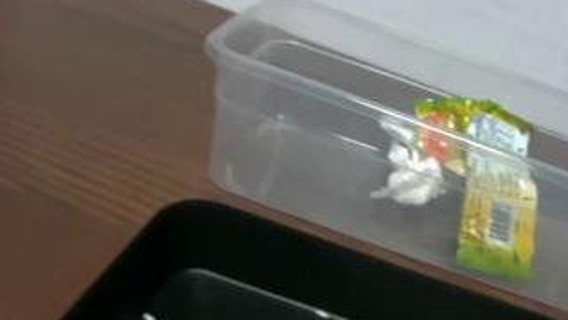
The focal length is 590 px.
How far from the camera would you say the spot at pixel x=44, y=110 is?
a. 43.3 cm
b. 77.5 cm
a
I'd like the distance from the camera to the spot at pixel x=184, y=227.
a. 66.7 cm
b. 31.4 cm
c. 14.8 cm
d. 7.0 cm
b
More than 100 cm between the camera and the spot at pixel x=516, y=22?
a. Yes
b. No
b
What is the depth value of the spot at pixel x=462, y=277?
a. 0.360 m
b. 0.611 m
a
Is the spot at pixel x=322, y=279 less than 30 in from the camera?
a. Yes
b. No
a
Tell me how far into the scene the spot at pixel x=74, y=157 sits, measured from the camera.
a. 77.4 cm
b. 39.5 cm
b
